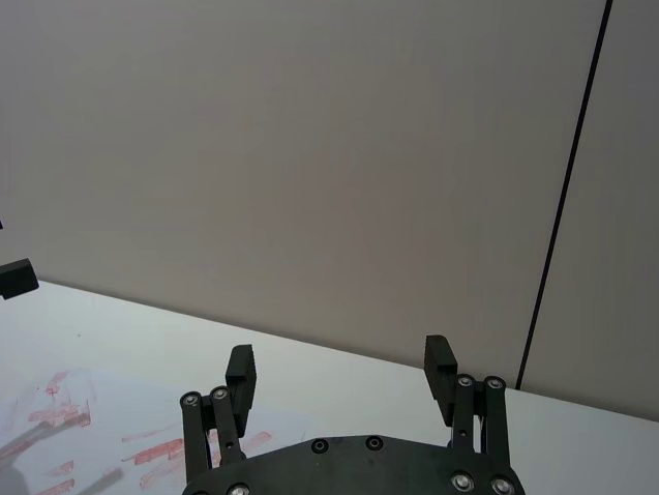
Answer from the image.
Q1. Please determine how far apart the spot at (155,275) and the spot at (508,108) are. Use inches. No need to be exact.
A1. 19 inches

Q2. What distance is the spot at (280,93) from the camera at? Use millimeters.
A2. 406 millimeters

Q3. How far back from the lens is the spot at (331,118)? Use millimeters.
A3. 394 millimeters

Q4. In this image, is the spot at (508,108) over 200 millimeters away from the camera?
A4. Yes

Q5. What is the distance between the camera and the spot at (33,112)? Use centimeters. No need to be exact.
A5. 55 centimeters

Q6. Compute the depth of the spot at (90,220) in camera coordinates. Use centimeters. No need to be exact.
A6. 58 centimeters

